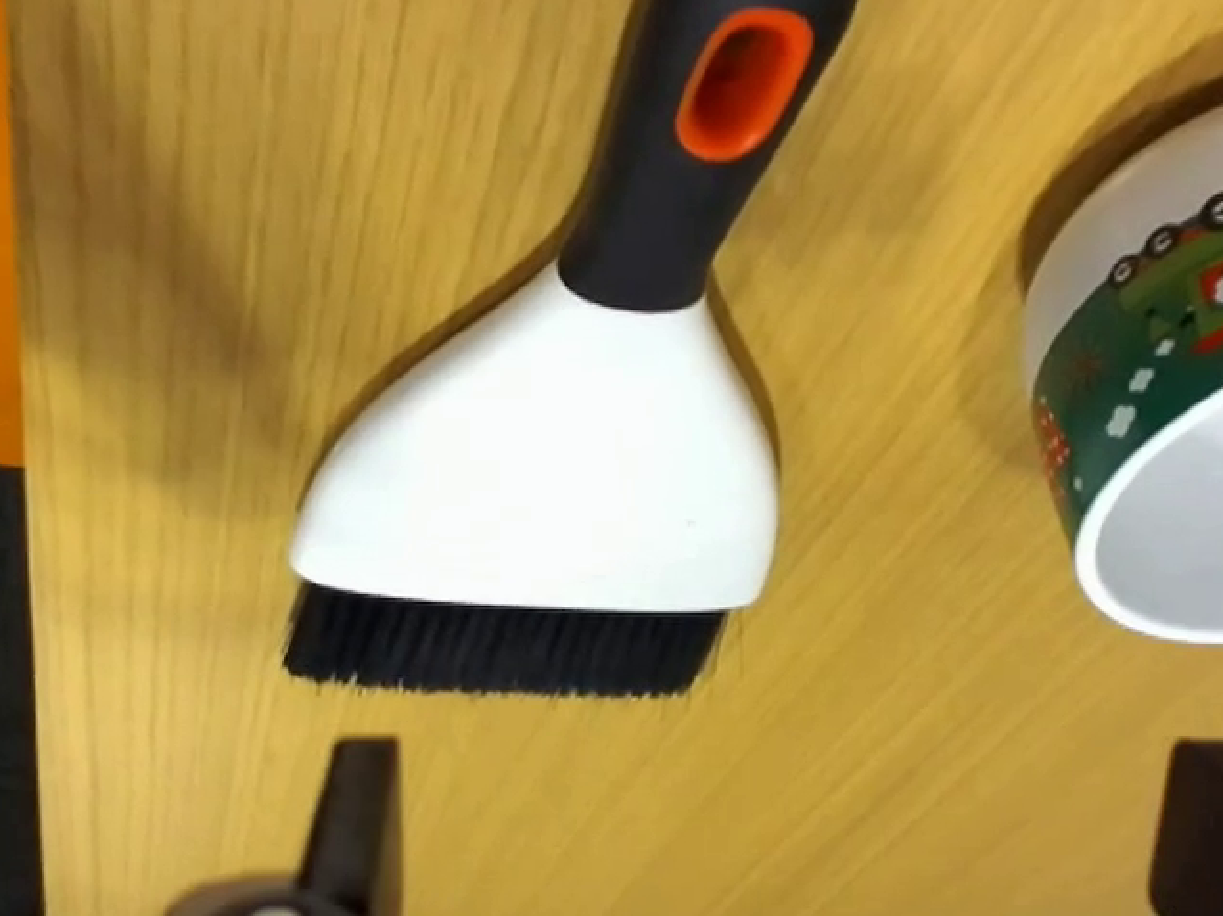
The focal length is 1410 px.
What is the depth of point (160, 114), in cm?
30.2
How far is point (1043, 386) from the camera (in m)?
0.333
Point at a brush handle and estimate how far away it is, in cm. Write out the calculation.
Pixel: (742, 12)
Opposite edges: (619, 75), (777, 145)
Span in the image = √((777 − 619)² + (145 − 75)²) = 173 px
True span ≈ 3.5 cm
Depth = focal length × true span ÷ span in the image = 1410 × 3.5 ÷ 173 = 28.5 cm
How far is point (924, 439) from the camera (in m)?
0.420
